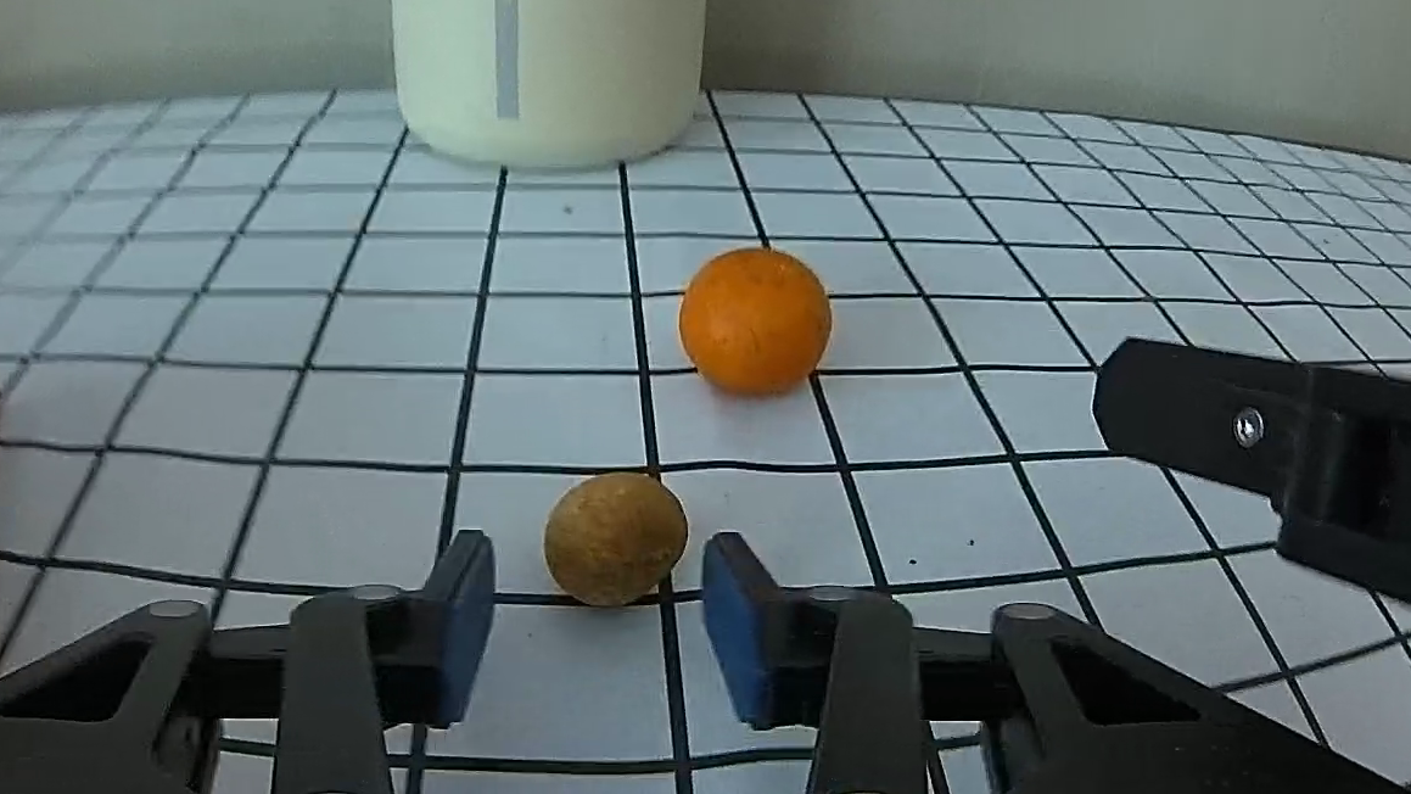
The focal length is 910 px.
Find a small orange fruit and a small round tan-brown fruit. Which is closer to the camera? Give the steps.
Small orange fruit: at (752, 309), depth ≈ 22.3 cm
Small round tan-brown fruit: at (616, 535), depth ≈ 16.5 cm
Comparison: 16.5 < 22.3
Closer: small round tan-brown fruit
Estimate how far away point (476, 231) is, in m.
0.312
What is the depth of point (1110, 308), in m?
0.279
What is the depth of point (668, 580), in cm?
18.5
